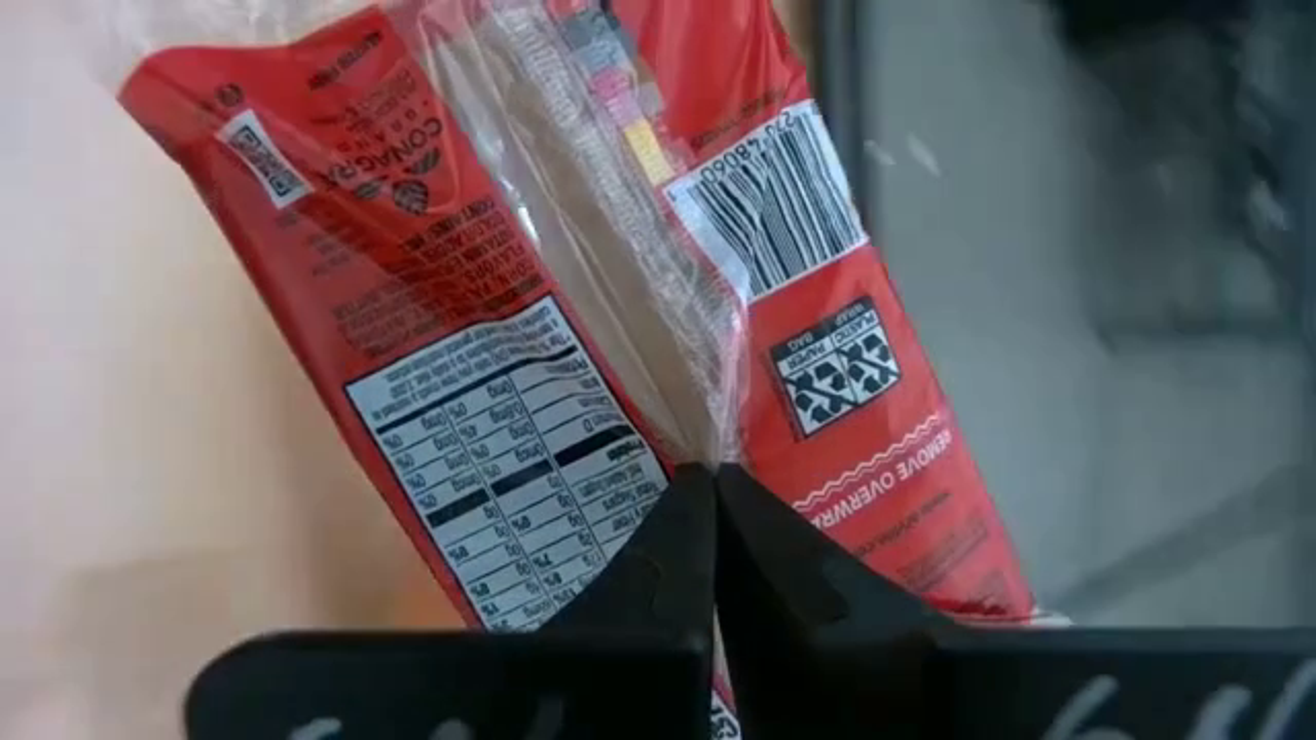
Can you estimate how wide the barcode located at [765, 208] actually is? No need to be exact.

3 cm

